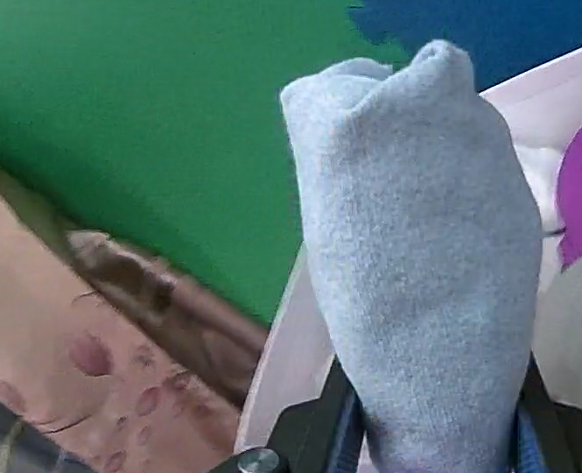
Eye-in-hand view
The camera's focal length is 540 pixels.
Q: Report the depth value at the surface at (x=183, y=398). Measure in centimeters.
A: 69 cm
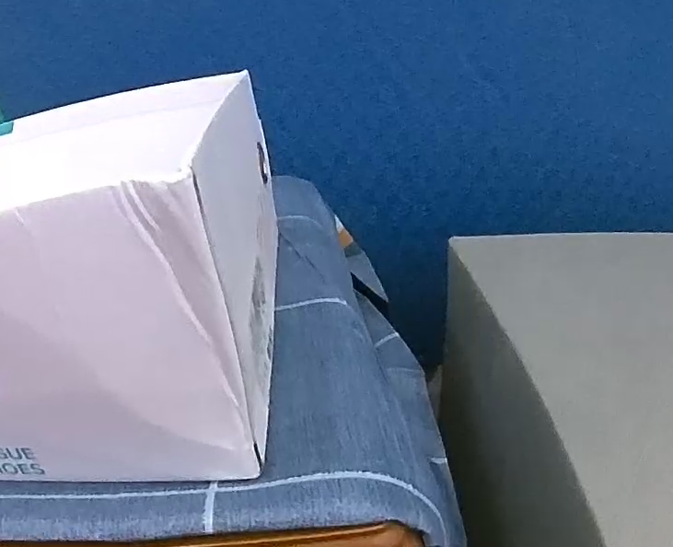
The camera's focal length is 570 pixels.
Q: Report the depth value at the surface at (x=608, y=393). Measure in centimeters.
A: 28 cm
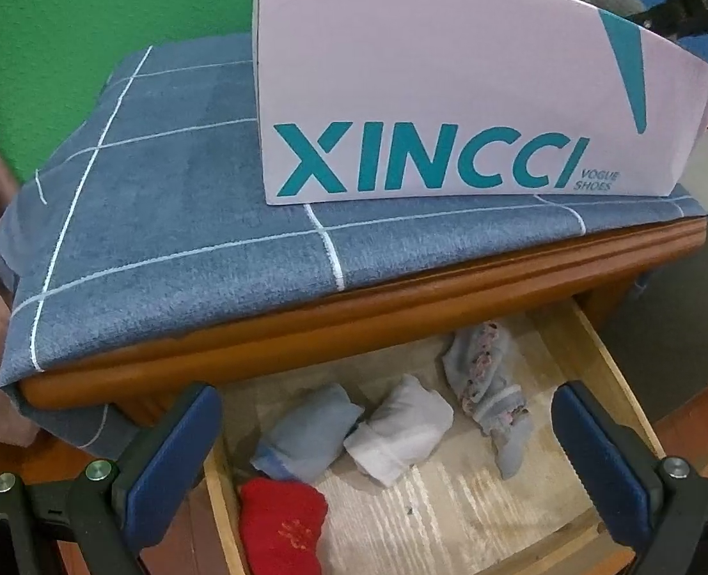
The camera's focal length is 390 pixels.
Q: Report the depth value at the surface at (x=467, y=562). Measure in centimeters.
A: 27 cm
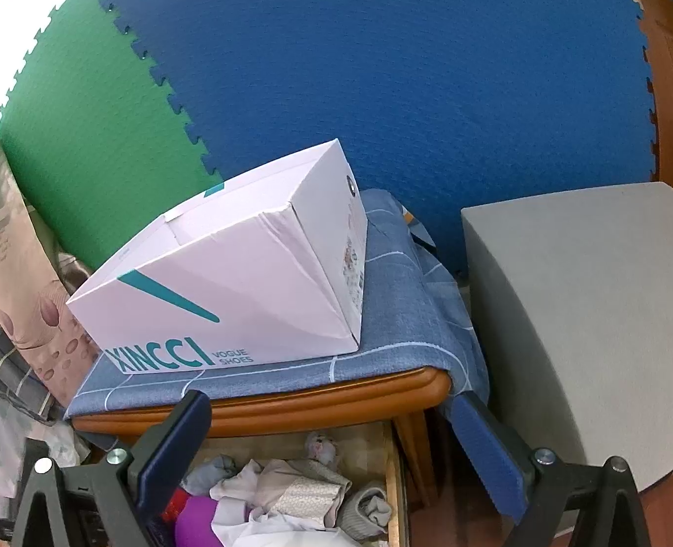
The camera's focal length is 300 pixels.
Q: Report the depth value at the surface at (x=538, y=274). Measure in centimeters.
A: 25 cm
